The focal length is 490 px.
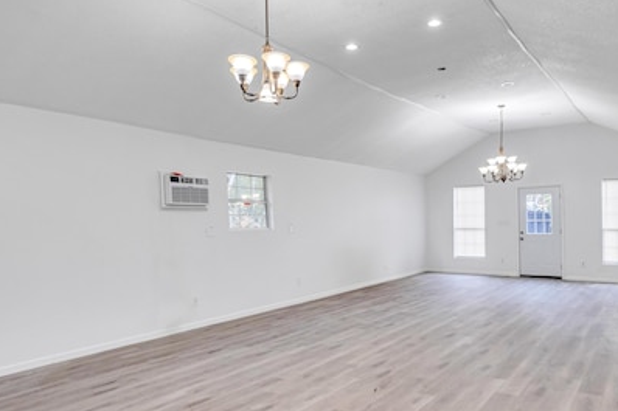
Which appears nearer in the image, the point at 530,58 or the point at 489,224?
the point at 530,58

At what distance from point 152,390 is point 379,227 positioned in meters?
6.57

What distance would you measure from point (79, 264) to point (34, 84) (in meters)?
1.78

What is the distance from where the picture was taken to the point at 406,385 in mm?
3804

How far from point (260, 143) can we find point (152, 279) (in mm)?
2455

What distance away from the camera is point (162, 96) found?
17.8ft

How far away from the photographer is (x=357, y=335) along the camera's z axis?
5526 millimetres

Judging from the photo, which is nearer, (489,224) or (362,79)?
(362,79)

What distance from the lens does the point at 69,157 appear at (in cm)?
527

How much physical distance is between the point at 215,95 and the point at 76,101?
1.36 m

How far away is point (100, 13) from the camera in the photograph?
401cm

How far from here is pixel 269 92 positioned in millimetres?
3535

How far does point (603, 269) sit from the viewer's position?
8.96 m

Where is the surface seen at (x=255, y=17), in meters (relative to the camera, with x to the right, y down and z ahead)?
(-0.44, -1.60, 4.31)

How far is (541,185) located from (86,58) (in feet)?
28.2

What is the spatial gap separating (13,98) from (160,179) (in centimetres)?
168

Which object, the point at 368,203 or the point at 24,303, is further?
the point at 368,203

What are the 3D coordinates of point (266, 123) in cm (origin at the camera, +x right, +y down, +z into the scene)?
(-54, -110, 670)

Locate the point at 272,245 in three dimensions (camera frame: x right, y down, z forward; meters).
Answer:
(-0.53, 0.62, 7.48)

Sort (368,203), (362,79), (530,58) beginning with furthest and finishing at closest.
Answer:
(368,203)
(362,79)
(530,58)

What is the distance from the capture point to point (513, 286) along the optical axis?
874cm

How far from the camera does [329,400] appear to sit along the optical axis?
11.7 ft

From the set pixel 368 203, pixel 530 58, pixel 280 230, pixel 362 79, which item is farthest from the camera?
pixel 368 203
